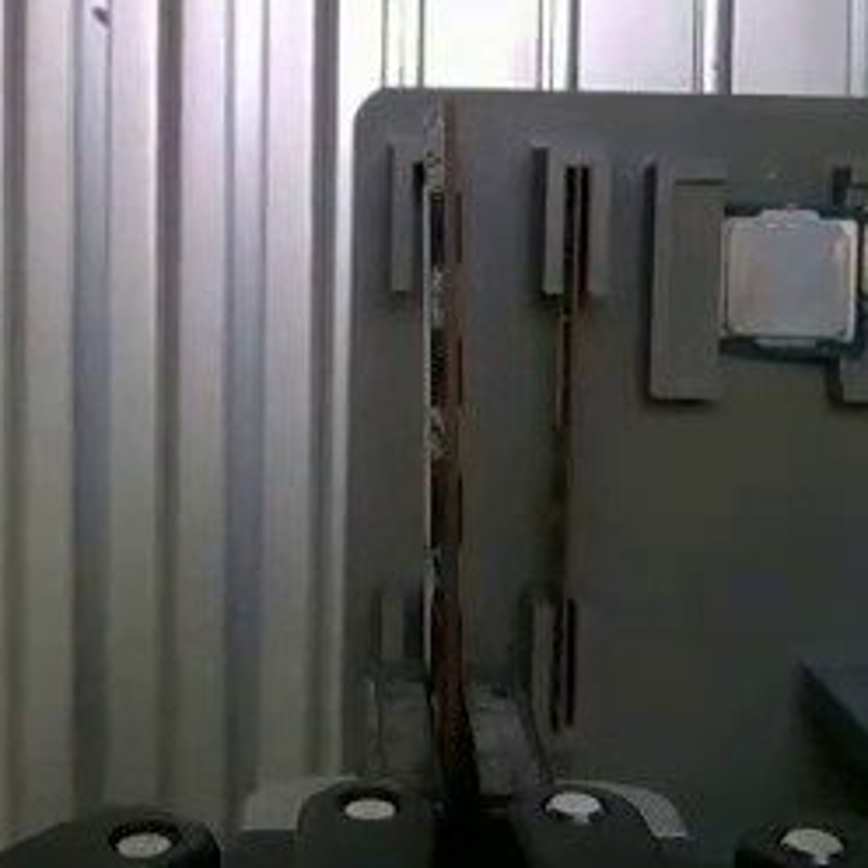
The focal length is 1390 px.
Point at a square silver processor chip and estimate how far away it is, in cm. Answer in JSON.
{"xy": [785, 260], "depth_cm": 33.6}
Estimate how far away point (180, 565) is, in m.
0.356
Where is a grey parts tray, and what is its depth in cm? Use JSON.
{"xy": [778, 509], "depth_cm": 34.7}
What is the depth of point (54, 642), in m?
0.357
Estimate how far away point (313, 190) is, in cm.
35.1
